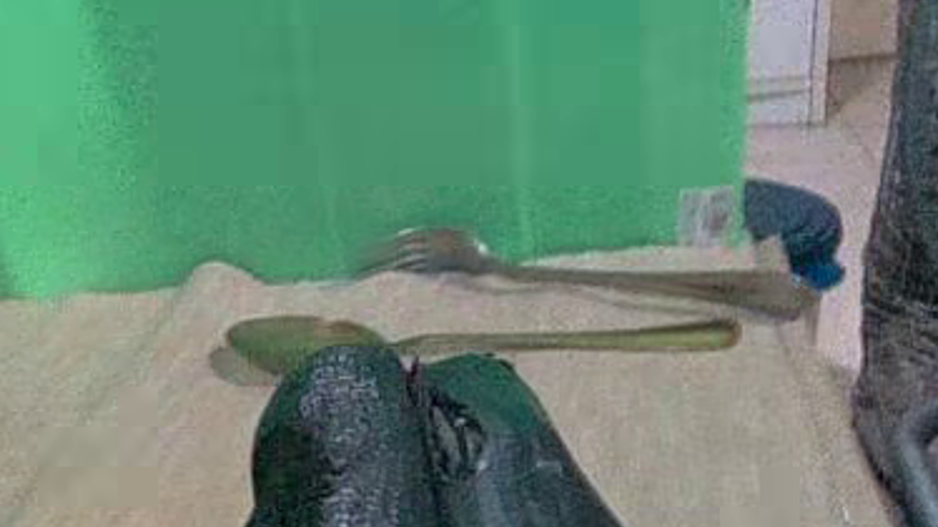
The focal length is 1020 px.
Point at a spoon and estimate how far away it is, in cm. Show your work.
Pixel: (277, 342)
Opposite edges: (231, 346), (728, 346)
Size in the image = 728 − 231 = 497 px
Physical size ≈ 18.3 cm
Depth = focal length × physical size ÷ size in the image = 1020 × 18.3 ÷ 497 = 37.6 cm
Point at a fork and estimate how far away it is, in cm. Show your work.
Pixel: (427, 249)
Opposite edges: (380, 247), (816, 295)
Size in the image = √((816 − 380)² + (295 − 247)²) = 439 px
Physical size ≈ 17.1 cm
Depth = focal length × physical size ÷ size in the image = 1020 × 17.1 ÷ 439 = 39.7 cm
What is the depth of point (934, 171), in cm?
61.4
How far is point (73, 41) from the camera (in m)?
0.417
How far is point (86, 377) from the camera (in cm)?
41.5
